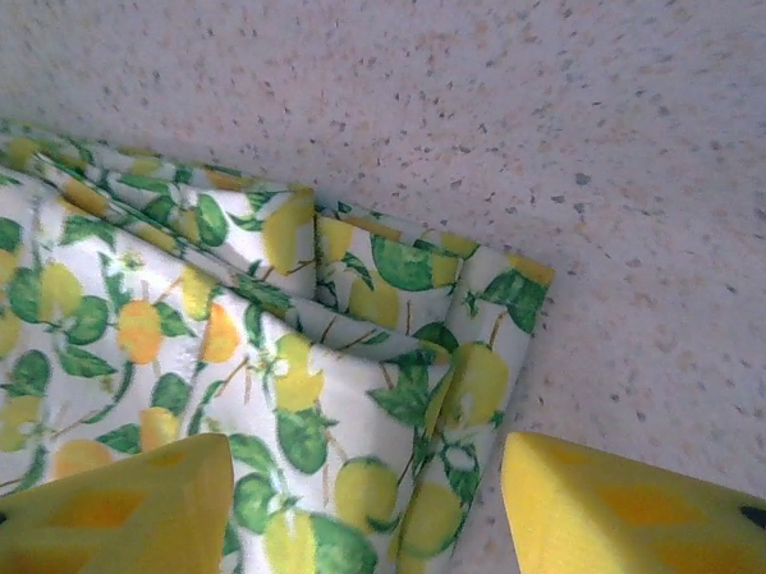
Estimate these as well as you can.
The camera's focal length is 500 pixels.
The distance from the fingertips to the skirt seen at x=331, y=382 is 3.8 centimetres.
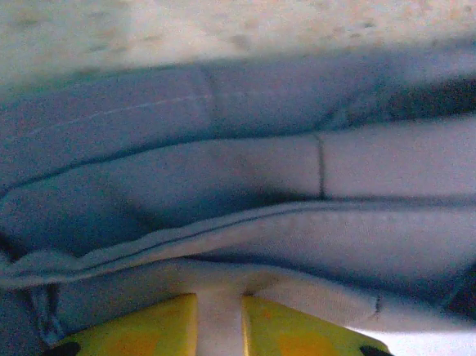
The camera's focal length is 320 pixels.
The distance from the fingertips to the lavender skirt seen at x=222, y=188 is 3.8 centimetres.
